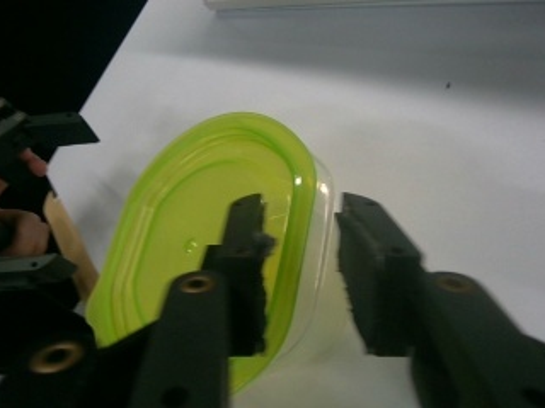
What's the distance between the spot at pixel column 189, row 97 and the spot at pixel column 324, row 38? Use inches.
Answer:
4.9 inches.
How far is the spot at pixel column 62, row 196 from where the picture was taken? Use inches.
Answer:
15.4 inches.
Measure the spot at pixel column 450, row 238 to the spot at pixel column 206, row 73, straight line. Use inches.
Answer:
9.0 inches.
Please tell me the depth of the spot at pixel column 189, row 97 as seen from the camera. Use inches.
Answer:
11.7 inches.
